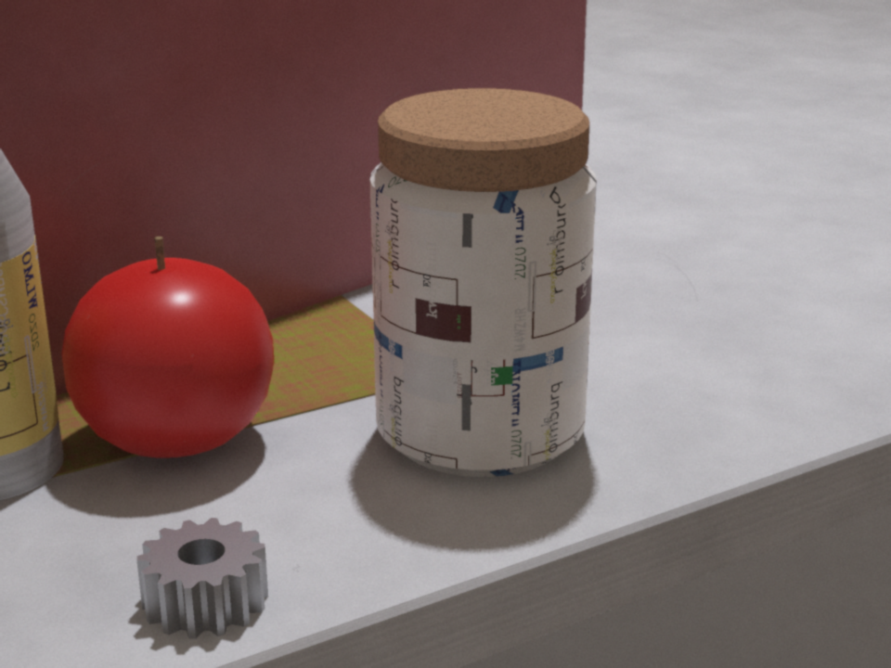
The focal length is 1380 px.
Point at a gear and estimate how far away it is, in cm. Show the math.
Location: (202, 577)
Edge pixels: (139, 585), (266, 571)
Size in the image = sqrt((266 - 139)^2 + (585 - 571)^2) = 128 px
Actual size ≈ 3.3 cm
Depth = focal length * actual size / size in the image = 1380 * 3.3 / 128 = 35.6 cm
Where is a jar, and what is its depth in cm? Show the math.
Location: (482, 278)
Edge pixels: (483, 88), (483, 476)
Size in the image = 476 - 88 = 388 px
Actual size ≈ 12.3 cm
Depth = focal length * actual size / size in the image = 1380 * 12.3 / 388 = 43.7 cm
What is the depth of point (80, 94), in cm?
45.8
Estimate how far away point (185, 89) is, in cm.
48.6
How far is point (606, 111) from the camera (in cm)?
83.4
